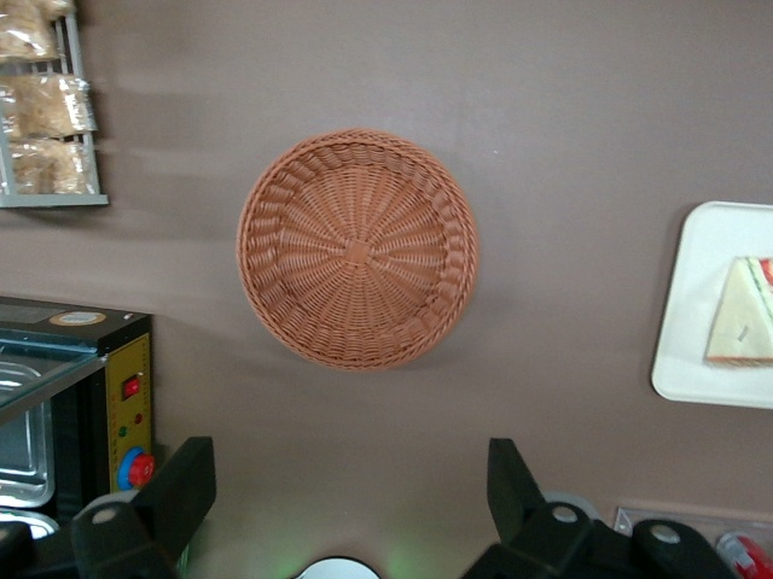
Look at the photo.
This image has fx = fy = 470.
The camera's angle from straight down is 13°.
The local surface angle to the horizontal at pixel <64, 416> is 6°.
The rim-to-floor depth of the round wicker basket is 4.6 centimeters.
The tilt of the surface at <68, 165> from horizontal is 12°.
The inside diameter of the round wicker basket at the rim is 27.7 centimeters.
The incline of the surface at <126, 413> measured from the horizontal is 90°.
